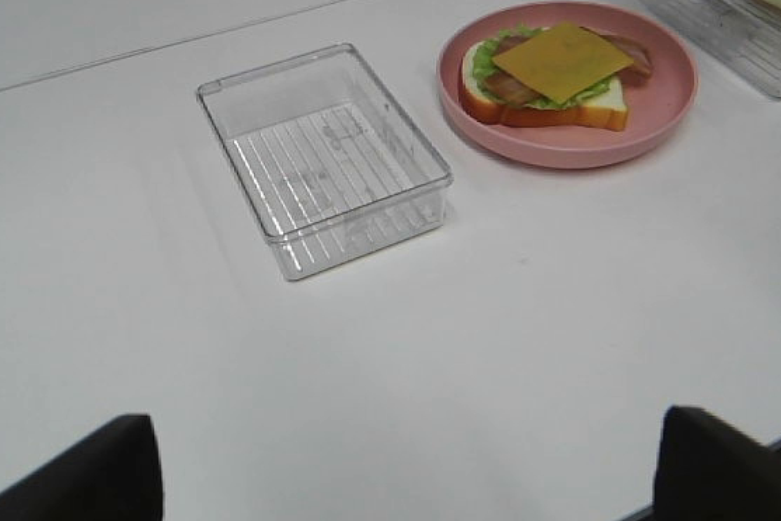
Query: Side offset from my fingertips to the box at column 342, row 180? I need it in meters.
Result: Left 0.044 m.
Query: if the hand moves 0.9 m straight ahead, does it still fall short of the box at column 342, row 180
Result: No.
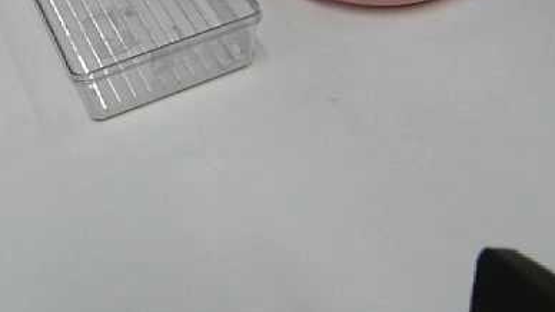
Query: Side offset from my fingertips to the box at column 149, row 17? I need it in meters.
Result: Left 0.044 m.
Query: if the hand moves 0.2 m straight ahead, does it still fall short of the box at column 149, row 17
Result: Yes.
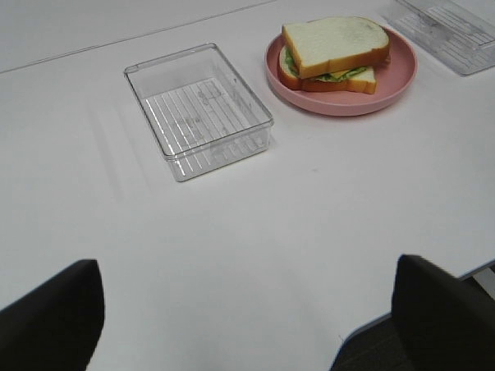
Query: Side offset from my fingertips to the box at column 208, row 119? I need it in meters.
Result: Left 0.046 m.
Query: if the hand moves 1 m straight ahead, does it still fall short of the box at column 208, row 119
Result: No.
